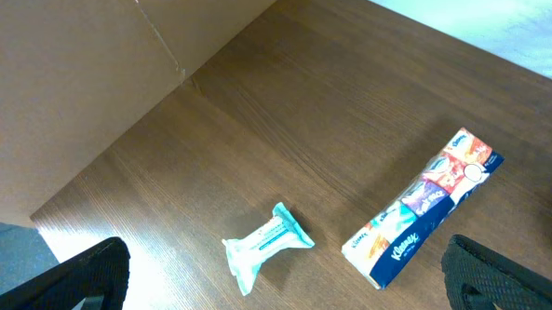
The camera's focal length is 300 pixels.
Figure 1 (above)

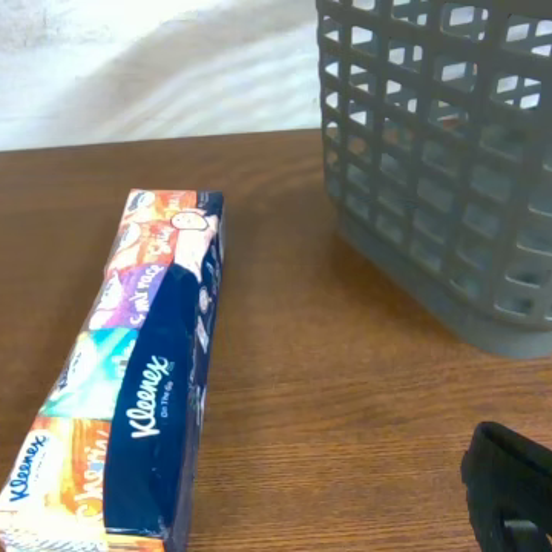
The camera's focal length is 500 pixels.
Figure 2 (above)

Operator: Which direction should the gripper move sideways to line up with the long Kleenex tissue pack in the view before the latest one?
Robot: Right
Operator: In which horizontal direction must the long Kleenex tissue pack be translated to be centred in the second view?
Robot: Right
